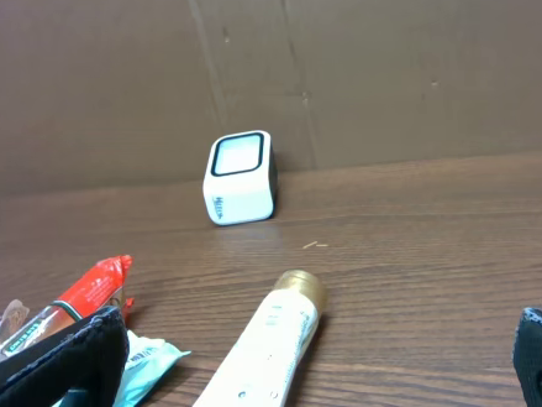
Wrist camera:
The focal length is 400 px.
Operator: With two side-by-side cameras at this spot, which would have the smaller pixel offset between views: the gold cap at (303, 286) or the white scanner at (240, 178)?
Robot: the white scanner
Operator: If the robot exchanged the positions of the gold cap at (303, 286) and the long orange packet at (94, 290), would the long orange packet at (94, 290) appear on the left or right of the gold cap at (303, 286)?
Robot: right
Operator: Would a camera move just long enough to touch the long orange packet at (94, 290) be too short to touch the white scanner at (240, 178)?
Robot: yes
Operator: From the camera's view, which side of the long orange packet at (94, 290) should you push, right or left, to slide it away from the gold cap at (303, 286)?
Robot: right
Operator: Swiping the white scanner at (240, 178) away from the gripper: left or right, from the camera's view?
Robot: left
